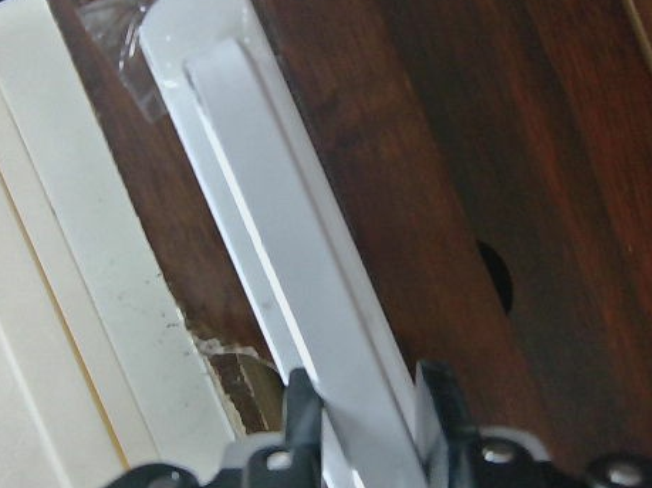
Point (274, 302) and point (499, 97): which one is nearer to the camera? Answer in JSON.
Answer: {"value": "point (274, 302)"}
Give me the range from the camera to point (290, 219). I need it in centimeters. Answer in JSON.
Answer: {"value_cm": 15.0}
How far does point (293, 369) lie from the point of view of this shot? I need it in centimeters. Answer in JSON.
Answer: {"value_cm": 15.8}
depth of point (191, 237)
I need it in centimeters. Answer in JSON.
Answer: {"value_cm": 18.8}
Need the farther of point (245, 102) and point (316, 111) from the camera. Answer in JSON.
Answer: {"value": "point (316, 111)"}
